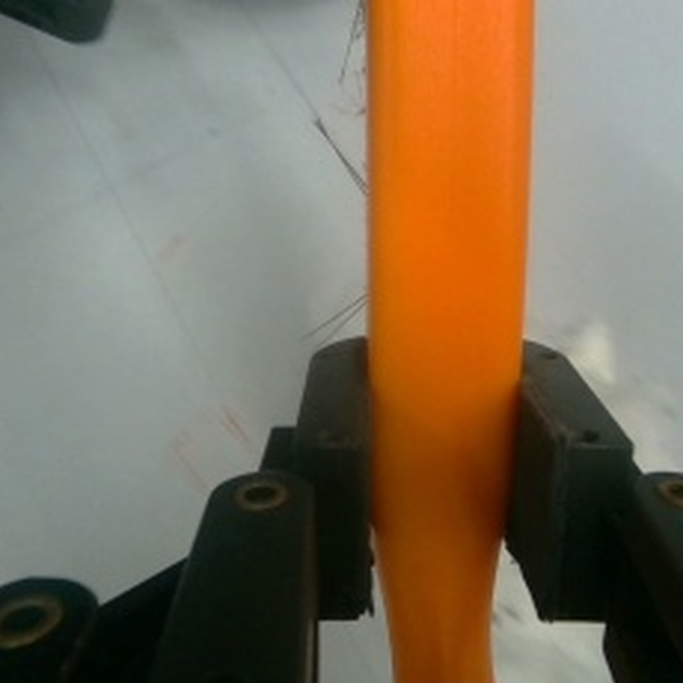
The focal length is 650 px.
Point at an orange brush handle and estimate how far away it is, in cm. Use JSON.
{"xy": [449, 46], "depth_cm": 8.0}
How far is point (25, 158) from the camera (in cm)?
27.8
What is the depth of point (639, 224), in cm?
25.2
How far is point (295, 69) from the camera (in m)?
0.285
